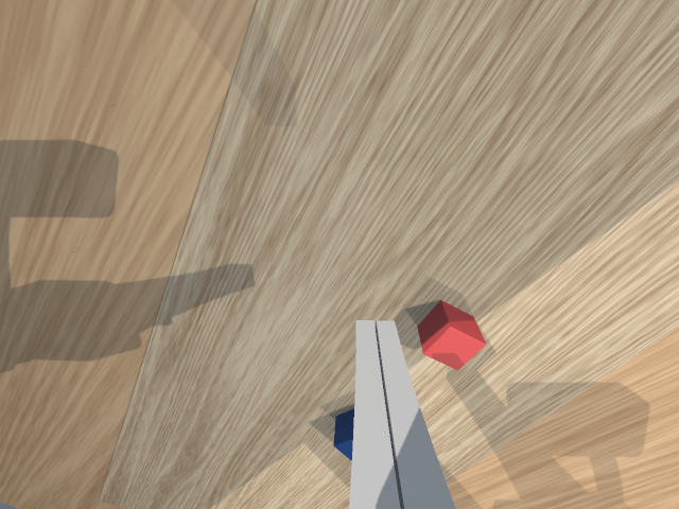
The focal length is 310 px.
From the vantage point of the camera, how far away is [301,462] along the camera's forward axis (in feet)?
0.99

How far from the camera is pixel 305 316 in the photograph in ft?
0.70

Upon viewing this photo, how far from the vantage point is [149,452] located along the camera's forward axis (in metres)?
0.31

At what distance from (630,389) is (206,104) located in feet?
1.09

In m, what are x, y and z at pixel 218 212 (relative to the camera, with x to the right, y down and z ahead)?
(-0.070, -0.024, 0.180)

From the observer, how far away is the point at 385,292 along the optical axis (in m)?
0.20

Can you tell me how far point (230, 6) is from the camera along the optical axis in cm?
13.5

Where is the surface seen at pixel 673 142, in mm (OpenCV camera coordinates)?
(156, -52, 147)

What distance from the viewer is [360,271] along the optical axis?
0.19 m

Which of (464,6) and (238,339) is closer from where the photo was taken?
(464,6)

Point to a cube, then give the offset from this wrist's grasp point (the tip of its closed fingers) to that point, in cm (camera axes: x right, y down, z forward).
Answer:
(450, 335), offset (5.1, 1.7, 6.7)

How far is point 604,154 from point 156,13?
0.708 ft

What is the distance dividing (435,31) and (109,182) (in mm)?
184

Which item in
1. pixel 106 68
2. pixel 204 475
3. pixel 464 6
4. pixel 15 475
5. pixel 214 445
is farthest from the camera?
pixel 15 475

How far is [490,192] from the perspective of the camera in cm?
16.4

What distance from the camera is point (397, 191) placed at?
16.7cm

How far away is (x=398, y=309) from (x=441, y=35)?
147 millimetres

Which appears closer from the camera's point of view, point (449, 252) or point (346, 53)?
point (346, 53)
